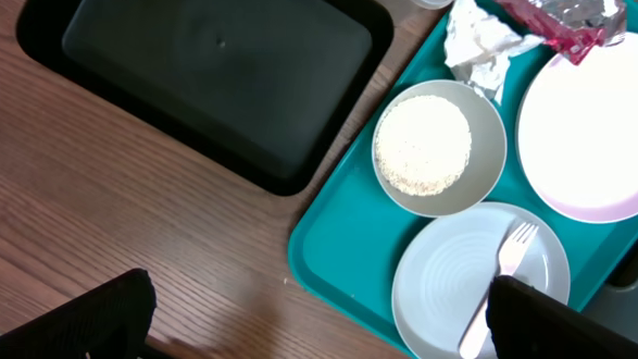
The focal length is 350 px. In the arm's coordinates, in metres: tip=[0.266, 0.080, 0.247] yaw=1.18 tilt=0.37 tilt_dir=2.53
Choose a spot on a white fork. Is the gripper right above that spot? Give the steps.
White fork: pixel (514, 246)
Spot straight below the gripper: (298, 172)
Gap right in the picture ≈ 0.222 m
Gap up in the picture ≈ -0.075 m
Picture right, in the arm's axes = (cos(yaw), sin(yaw)) = (cos(1.18), sin(1.18)) = (0.381, 0.925)
Picture up, in the arm's axes = (-sin(yaw), cos(yaw)) = (-0.925, 0.381)
Move = gap right × picture right + gap up × picture up = 0.222 × (0.381, 0.925) + (-0.075) × (-0.925, 0.381) = (0.154, 0.177) m
New position = tip + move = (0.266, 0.080) + (0.154, 0.177) = (0.420, 0.257) m
Length of the move = √(0.154² + 0.177²) = 0.235 m
Lined up (within 0.02 m)? 0.235 ≥ 0.02, so no
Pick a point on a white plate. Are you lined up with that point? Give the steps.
White plate: pixel (447, 267)
Spot straight below the gripper: (298, 172)
Gap right in the picture ≈ 0.154 m
Gap up in the picture ≈ -0.098 m
Picture right, in the arm's axes = (cos(yaw), sin(yaw)) = (cos(1.18), sin(1.18)) = (0.381, 0.925)
Picture up, in the arm's axes = (-sin(yaw), cos(yaw)) = (-0.925, 0.381)
Move = gap right × picture right + gap up × picture up = 0.154 × (0.381, 0.925) + (-0.098) × (-0.925, 0.381) = (0.149, 0.105) m
New position = tip + move = (0.266, 0.080) + (0.149, 0.105) = (0.415, 0.185) m
Length of the move = √(0.149² + 0.105²) = 0.182 m
Lined up (within 0.02 m)? 0.182 ≥ 0.02, so no
